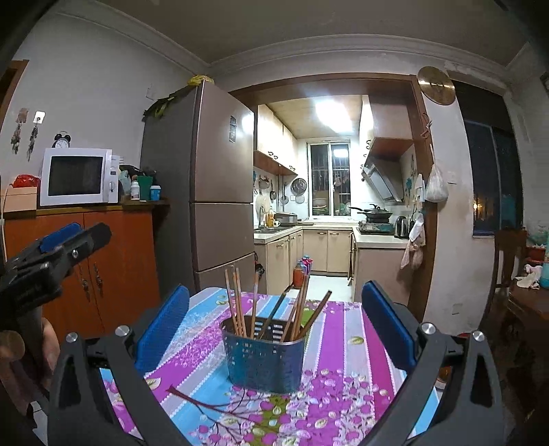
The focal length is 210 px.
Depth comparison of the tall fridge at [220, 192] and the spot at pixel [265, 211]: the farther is the spot at pixel [265, 211].
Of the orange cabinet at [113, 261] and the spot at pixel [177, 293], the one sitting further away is the orange cabinet at [113, 261].
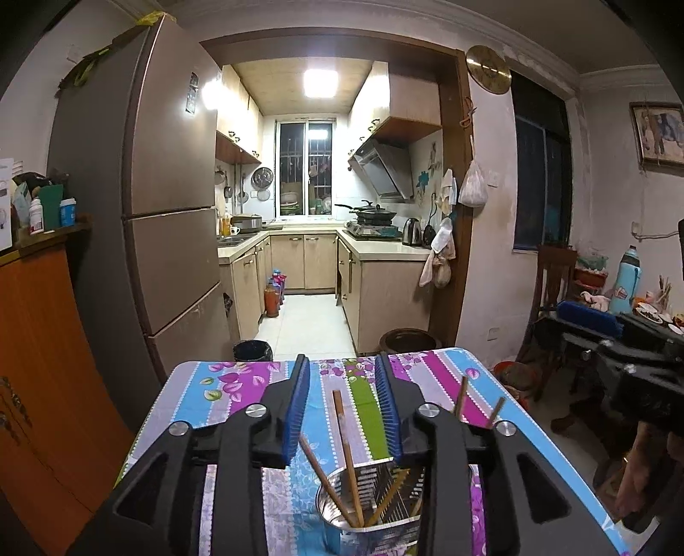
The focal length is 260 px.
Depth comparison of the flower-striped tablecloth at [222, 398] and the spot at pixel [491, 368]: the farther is the spot at pixel [491, 368].
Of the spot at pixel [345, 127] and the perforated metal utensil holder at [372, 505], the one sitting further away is the spot at pixel [345, 127].
